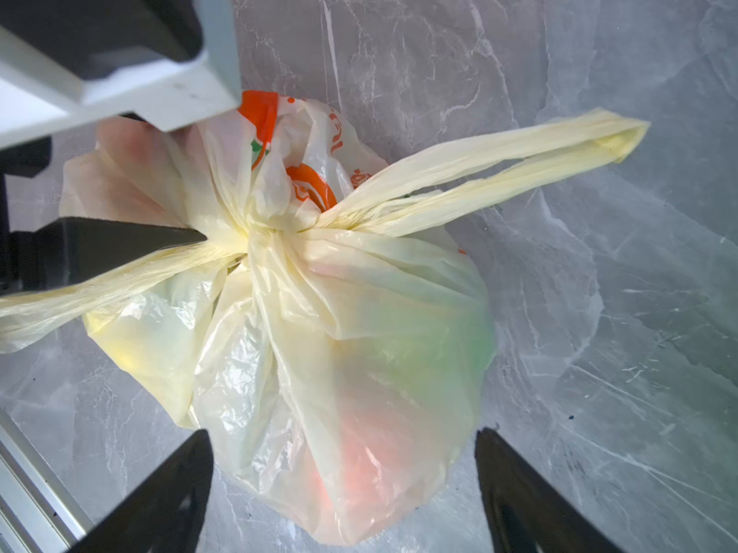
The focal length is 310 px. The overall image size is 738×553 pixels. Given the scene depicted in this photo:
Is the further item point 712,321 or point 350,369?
point 712,321

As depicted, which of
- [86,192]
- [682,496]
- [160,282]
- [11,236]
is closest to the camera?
[11,236]

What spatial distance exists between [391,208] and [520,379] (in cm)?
16.0

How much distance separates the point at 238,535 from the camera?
0.237m

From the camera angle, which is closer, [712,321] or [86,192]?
[86,192]

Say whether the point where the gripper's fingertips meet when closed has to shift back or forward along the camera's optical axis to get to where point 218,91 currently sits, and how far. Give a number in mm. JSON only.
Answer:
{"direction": "back", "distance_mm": 20}

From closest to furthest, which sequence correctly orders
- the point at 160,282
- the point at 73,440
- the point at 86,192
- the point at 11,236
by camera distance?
the point at 11,236
the point at 86,192
the point at 160,282
the point at 73,440

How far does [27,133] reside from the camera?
6.6cm

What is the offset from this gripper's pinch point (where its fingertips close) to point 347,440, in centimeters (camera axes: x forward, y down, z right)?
(4.9, 2.3, -0.2)

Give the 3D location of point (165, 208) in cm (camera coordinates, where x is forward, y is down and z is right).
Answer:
(15.0, -3.2, -10.4)

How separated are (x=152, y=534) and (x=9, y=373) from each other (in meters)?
0.363

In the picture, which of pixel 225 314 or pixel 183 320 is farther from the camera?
pixel 183 320

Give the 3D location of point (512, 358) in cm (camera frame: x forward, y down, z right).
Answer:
(23.6, 5.6, 10.3)

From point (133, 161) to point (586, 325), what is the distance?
30.1cm

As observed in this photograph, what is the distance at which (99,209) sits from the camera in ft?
0.460

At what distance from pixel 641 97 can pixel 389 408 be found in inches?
11.39

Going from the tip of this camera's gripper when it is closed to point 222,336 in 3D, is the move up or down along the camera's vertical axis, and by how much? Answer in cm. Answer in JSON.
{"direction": "up", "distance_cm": 2.0}

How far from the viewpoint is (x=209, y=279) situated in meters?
0.170

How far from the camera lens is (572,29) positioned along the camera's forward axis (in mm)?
262

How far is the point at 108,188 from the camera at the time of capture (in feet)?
0.471

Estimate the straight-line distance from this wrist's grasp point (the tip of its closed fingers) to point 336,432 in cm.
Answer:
5.2

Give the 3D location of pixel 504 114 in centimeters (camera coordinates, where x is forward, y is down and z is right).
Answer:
(25.8, -12.3, 10.9)

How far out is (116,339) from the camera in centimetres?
17.8

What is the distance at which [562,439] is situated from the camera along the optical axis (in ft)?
0.748

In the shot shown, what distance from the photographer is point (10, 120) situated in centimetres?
6.3

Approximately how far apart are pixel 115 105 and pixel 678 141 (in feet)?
1.118

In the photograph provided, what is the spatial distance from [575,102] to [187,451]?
0.323 metres
